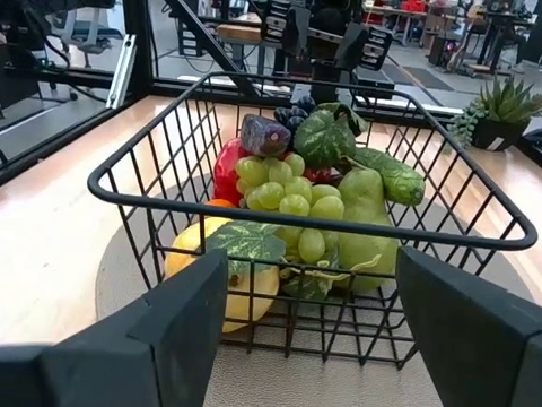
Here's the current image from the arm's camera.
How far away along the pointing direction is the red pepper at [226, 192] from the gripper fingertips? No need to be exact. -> Approximately 222 mm.
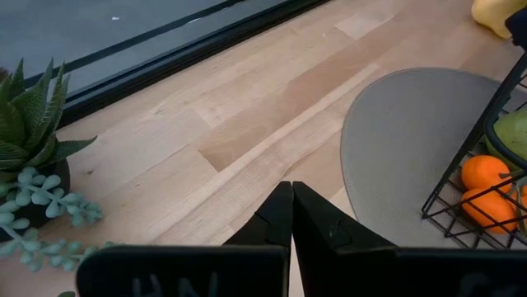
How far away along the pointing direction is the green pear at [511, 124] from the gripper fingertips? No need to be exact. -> Approximately 172 mm.
